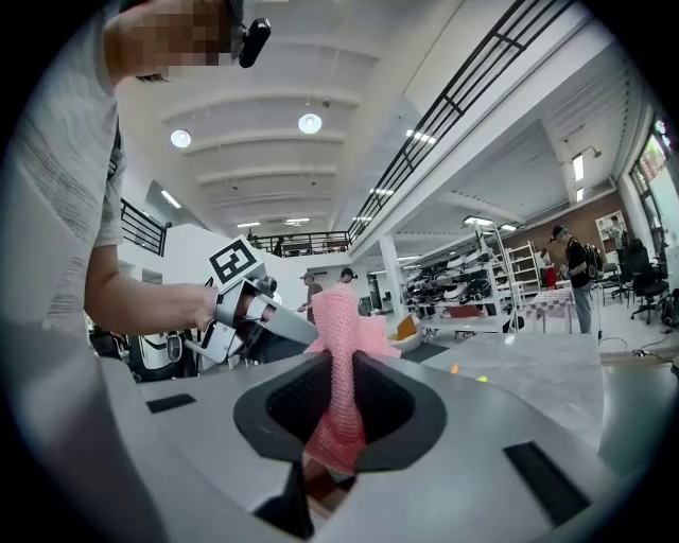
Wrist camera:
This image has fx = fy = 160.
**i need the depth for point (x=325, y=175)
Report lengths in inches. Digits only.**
236.8

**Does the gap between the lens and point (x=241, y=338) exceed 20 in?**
no

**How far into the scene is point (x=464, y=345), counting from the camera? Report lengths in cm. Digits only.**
68.6

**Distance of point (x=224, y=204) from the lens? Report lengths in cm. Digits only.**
598.8

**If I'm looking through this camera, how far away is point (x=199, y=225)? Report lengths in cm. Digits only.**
538.1

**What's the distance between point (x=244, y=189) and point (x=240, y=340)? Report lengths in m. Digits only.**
7.629

